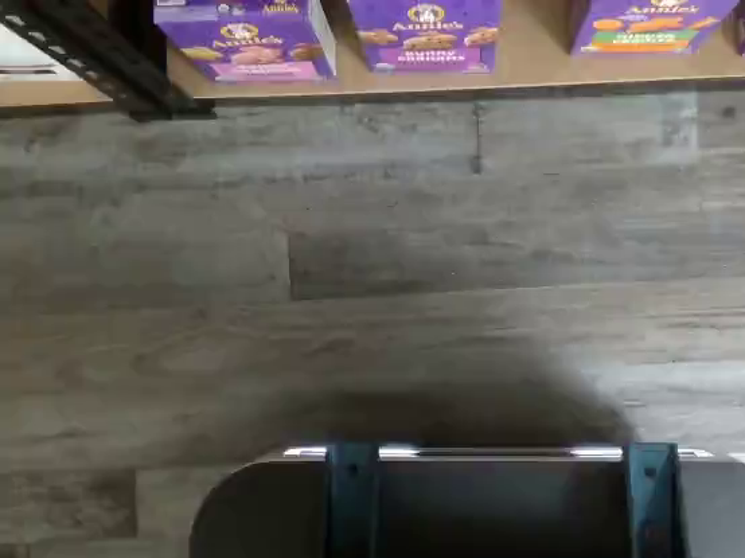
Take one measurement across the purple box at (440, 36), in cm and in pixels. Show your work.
Real span ≈ 13.7 cm
Endpoints: (359, 36), (498, 36)
Apparent span = 498 - 359 = 139 px
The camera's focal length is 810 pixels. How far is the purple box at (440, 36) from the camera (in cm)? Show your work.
Depth = focal length * real span / apparent span = 810 * 13.7 / 139 = 79.8 cm
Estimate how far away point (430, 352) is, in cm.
98.2
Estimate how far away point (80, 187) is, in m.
0.999
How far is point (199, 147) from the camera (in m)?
0.997
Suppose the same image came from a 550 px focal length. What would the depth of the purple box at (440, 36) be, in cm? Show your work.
Depth = focal length * real span / apparent span = 550 * 13.7 / 139 = 54.2 cm
